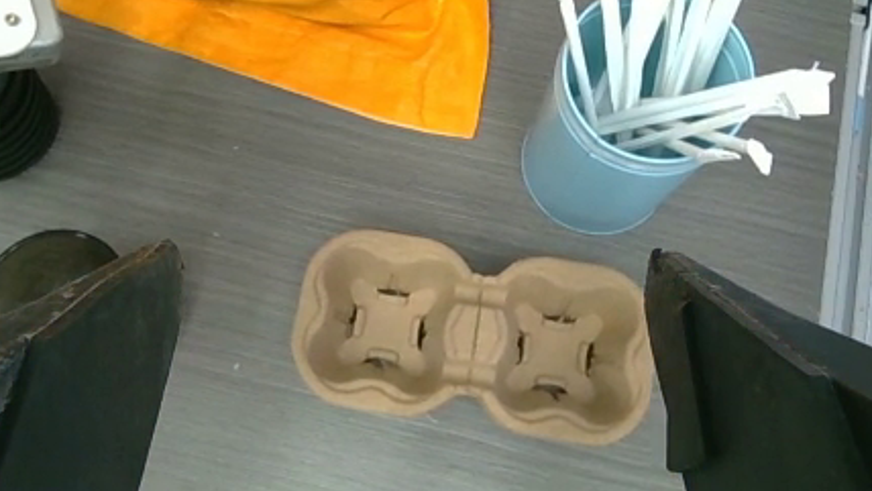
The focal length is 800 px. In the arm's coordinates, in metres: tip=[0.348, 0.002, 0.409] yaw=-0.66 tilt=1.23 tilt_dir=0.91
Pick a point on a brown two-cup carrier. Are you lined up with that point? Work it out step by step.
Brown two-cup carrier: pixel (473, 337)
Going straight down, the gripper lands at: (404, 405)
Error right in the image ≈ 0.040 m
Error up in the image ≈ 0.040 m
Image right, in the arm's axes = (cos(yaw), sin(yaw)) = (cos(-0.66), sin(-0.66)) = (0.790, -0.613)
Image up, in the arm's axes = (-sin(yaw), cos(yaw)) = (0.613, 0.790)
Move = error right × image right + error up × image up = 0.040 × (0.790, -0.613) + 0.040 × (0.613, 0.790) = (0.056, 0.007) m
New position = tip + move = (0.348, 0.002) + (0.056, 0.007) = (0.404, 0.009) m
Distance to move = √(0.056² + 0.007²) = 0.056 m
Lined up (within 0.02 m)? 0.056 ≥ 0.02, so no
